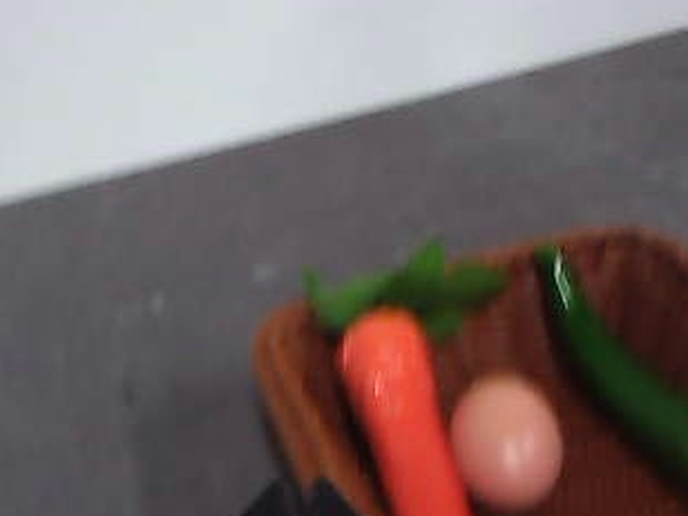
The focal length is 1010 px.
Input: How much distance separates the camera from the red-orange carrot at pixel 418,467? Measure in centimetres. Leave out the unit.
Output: 37.5
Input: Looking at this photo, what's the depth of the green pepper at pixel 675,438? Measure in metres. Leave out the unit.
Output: 0.388
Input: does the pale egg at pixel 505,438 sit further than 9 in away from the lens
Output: Yes
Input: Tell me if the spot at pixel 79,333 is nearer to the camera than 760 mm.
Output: Yes
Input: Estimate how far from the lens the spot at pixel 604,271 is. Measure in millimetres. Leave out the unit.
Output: 470
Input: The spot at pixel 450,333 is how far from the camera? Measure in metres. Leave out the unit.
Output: 0.460
